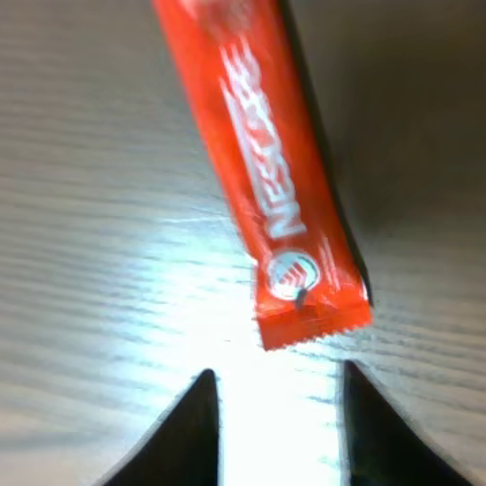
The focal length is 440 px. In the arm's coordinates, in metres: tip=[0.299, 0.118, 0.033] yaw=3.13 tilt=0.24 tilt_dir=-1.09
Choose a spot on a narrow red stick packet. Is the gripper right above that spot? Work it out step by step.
Narrow red stick packet: pixel (226, 34)
Spot straight below the gripper: (279, 347)
Offset right in the picture ≈ -0.014 m
Offset up in the picture ≈ 0.080 m
Picture right, in the arm's axes = (cos(yaw), sin(yaw)) = (cos(3.13), sin(3.13)) = (-1.000, 0.012)
Picture up, in the arm's axes = (-sin(yaw), cos(yaw)) = (-0.012, -1.000)
Move = offset right × picture right + offset up × picture up = -0.014 × (-1.000, 0.012) + 0.080 × (-0.012, -1.000) = (0.013, -0.080) m
Goal = tip + move = (0.299, 0.118) + (0.013, -0.080) = (0.312, 0.038) m
Length of the move = √(0.013² + (-0.080)²) = 0.081 m
Lined up (within 0.02 m)? 0.081 ≥ 0.02, so no
